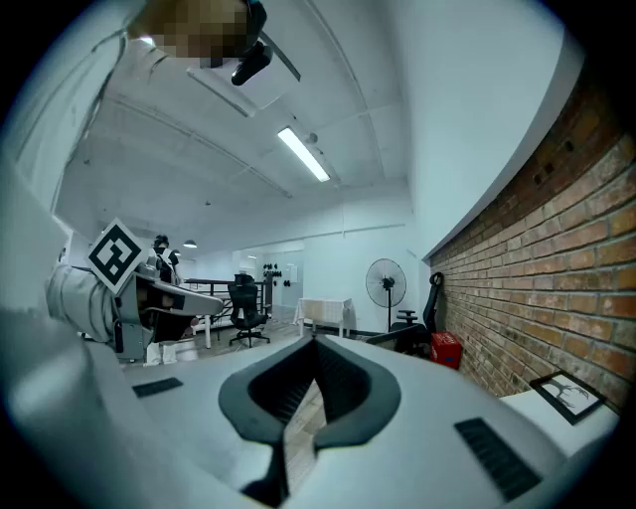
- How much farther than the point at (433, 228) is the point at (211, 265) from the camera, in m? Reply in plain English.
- The difference in camera distance, the point at (211, 265) minus the point at (433, 228), is 2.96 meters.
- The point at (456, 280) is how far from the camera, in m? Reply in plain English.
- Seen from the camera, the point at (456, 280) lies at a depth of 1.09 meters.
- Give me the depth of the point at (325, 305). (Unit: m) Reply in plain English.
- The camera sees the point at (325, 305) at a depth of 2.35 meters.
